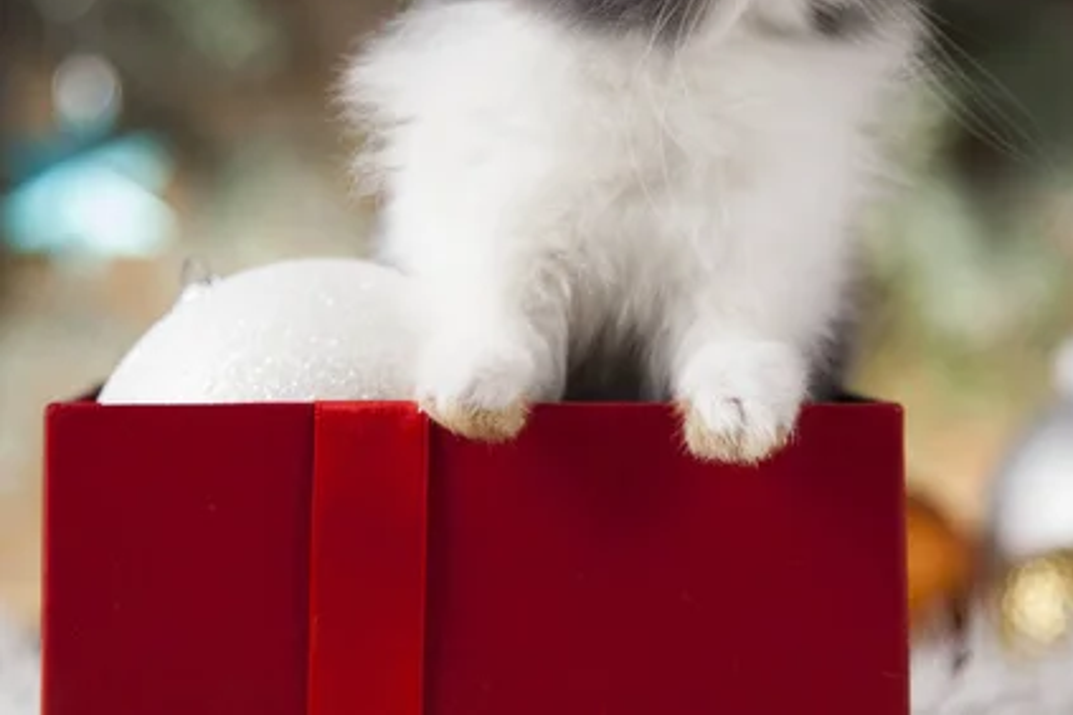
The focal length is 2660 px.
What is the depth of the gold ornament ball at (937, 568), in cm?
71.6
